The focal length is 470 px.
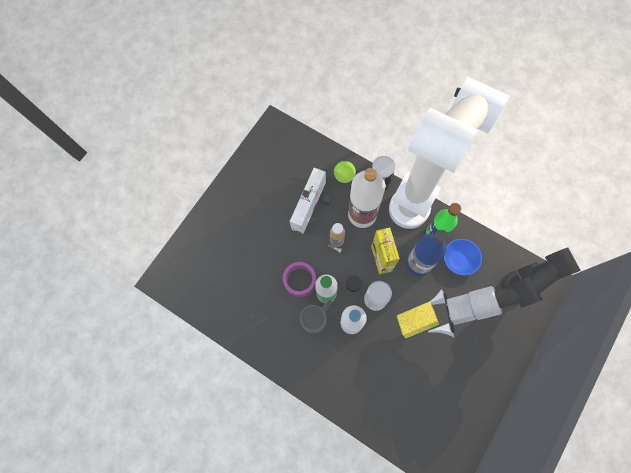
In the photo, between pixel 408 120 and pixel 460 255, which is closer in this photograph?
pixel 460 255

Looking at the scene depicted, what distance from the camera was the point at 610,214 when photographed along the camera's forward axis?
7.182 feet

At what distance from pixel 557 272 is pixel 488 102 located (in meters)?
0.441

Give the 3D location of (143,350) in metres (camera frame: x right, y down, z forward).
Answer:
(-0.762, 0.504, 2.079)

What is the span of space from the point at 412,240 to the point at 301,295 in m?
0.377

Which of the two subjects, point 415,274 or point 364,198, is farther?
point 415,274

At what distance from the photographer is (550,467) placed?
3.096 ft

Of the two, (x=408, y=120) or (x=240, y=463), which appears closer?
(x=240, y=463)

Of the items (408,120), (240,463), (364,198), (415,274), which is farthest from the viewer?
(408,120)

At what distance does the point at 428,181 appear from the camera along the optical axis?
1091 mm

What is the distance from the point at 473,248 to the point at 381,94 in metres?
1.266

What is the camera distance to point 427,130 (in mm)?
904

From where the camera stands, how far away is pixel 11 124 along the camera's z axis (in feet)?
7.917

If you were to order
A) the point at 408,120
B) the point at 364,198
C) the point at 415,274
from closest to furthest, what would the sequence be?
the point at 364,198 → the point at 415,274 → the point at 408,120

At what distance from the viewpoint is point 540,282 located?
3.738ft

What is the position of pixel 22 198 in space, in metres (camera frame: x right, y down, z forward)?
(-1.432, -0.187, 2.297)

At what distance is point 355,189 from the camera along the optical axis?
3.982 ft

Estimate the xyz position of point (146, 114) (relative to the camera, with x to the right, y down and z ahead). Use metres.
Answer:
(-0.866, -0.623, 2.406)

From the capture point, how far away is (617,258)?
117.7 centimetres

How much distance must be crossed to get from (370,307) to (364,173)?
399mm

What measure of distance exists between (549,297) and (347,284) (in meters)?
0.587

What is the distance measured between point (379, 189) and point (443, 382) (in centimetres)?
57.1

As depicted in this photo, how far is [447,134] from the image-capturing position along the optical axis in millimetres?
896
